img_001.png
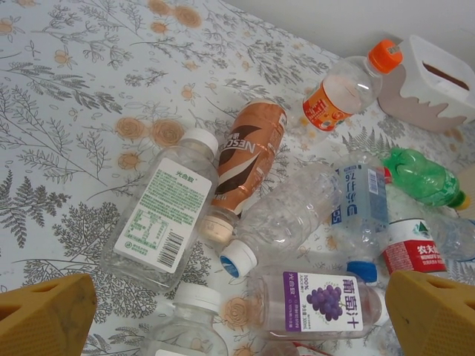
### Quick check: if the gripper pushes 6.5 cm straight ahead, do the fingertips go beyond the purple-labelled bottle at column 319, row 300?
No.

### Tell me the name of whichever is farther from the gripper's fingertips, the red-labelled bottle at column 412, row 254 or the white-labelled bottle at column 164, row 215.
red-labelled bottle

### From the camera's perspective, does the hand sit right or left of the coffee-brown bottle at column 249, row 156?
left

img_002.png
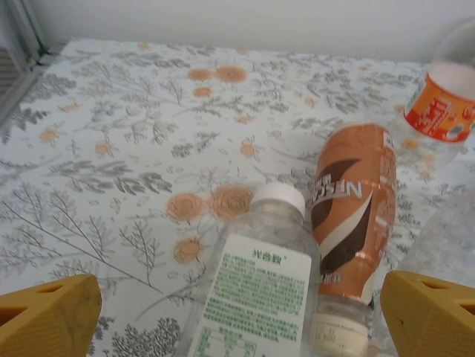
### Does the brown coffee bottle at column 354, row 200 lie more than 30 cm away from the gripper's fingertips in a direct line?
No.

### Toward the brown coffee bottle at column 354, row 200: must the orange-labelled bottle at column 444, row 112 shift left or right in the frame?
left

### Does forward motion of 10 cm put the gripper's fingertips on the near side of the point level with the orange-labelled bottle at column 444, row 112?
Yes.

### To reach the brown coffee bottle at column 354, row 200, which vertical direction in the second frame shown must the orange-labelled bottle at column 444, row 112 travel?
down

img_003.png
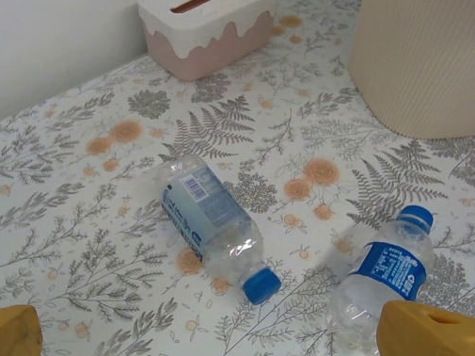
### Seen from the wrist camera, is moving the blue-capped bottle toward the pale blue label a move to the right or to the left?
left

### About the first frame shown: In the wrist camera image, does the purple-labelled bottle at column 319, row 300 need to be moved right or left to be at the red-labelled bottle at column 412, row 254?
right

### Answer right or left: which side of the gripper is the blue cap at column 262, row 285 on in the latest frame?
right

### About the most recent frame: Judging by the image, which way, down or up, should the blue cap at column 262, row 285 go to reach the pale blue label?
up

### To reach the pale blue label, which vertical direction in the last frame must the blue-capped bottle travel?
up

